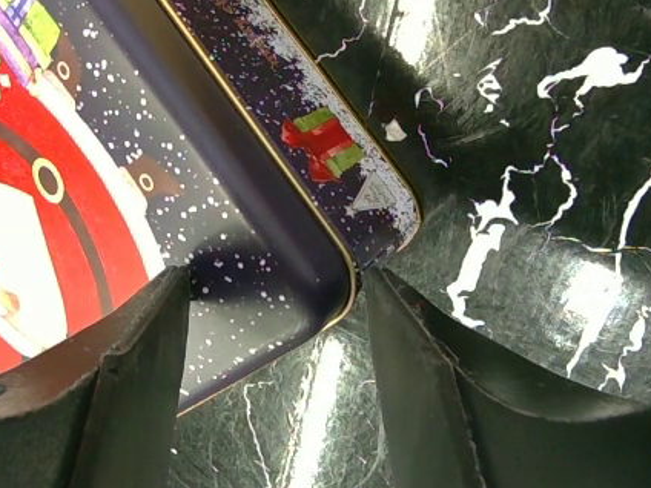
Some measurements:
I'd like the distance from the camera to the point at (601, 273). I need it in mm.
About 163 millimetres.
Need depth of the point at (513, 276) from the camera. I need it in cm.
17 centimetres from the camera.
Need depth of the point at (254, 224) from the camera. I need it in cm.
Estimated at 13 centimetres.
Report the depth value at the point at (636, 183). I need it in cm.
I'd estimate 15 centimetres.
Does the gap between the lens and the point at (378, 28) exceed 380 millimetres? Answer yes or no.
no
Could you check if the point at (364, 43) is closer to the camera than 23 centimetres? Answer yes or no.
yes
